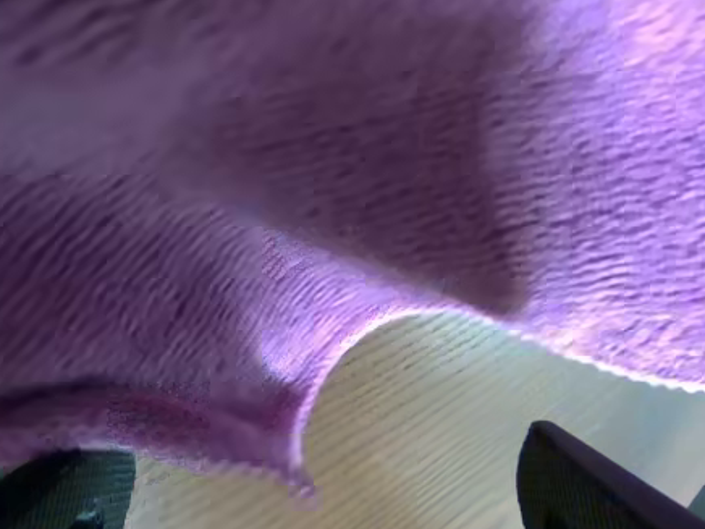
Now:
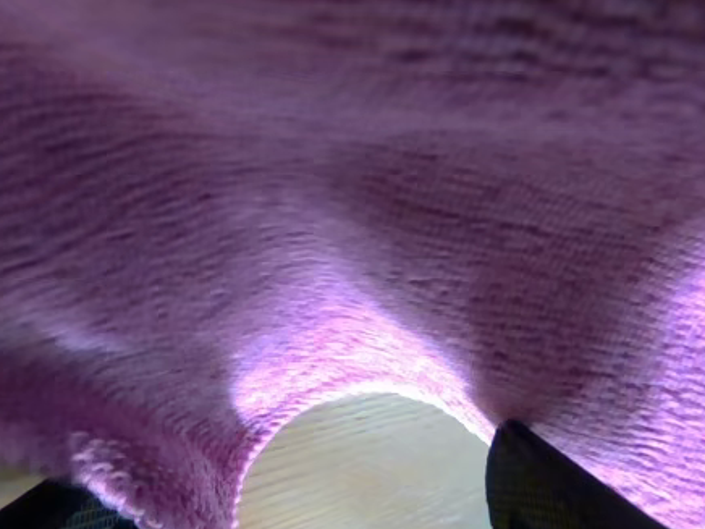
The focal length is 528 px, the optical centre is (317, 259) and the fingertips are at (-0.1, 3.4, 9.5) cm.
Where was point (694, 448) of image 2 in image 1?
[661, 258]
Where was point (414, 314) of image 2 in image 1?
[330, 243]
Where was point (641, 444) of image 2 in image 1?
[605, 275]
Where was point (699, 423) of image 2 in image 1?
[652, 230]
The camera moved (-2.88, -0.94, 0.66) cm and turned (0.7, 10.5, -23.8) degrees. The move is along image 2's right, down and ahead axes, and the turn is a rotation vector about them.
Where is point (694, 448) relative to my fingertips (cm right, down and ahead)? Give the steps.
Match in image 1: (661, 258)
Lens distortion: small
With the camera's turn undone = (661, 258) rotated by (-0.7, -10.5, 23.8) degrees = (513, 372)
Parallax in x = 513 − 694 = -181 px
Pixels from centre = 513 − 317 = 196 px
Depth = (focal length × move right − pixels from centre × move ahead) / parallax = (528 × (-2.88) − 196 × 0.66) / (-181) = (-1520.64 − 129.36) / (-181) = -1650 / (-181) = 9.1 cm
Right of the camera = (x − centre x) × depth / focal length = (694 − 317) × 9.1 / 528 = 6.5 cm
Down from the camera = (y − centre y) × depth / focal length = (448 − 259) × 9.1 / 528 = 3.3 cm
From the fingertips = (right, down, depth) − fingertips = (6.5, 3.3, 9.1) − (-0.1, 3.4, 9.5) = (6.6, -0.1, -0.4) cm
Between the fingers? no
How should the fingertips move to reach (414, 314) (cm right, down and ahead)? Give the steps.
Match in image 1: (330, 243)
Lens distortion: small
With the camera's turn undone = (330, 243) rotated by (-0.7, -10.5, 23.8) degrees = (239, 236)
Parallax in x = 239 − 414 = -175 px
Pixels from centre = 239 − 317 = -78 px
Depth = (focal length × move right − pixels from centre × move ahead) / parallax = (528 × (-2.88) − (-78) × 0.66) / (-175) = (-1520.64 − (-51.48)) / (-175) = -1469.16 / (-175) = 8.4 cm
Right of the camera = (x − centre x) × depth / focal length = (414 − 317) × 8.4 / 528 = 1.5 cm
Down from the camera = (y − centre y) × depth / focal length = (314 − 259) × 8.4 / 528 = 0.9 cm
From the fingertips = (right, down, depth) − fingertips = (1.5, 0.9, 8.4) − (-0.1, 3.4, 9.5) = (1.6, -2.5, -1.1) cm
Between the fingers? no
